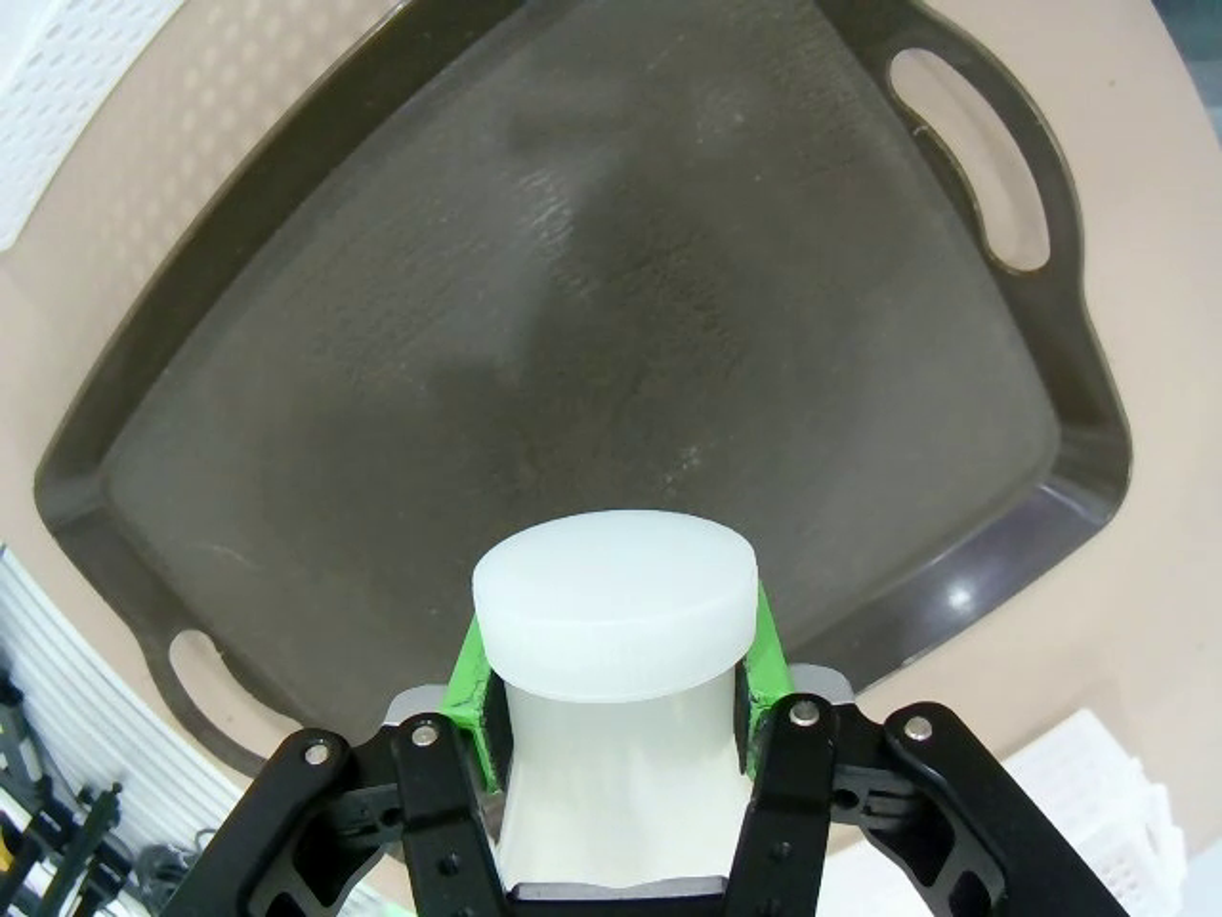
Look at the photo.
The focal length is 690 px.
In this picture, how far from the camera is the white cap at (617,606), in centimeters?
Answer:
About 10.9 centimeters.
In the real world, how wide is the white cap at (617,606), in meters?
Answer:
About 0.048 meters.
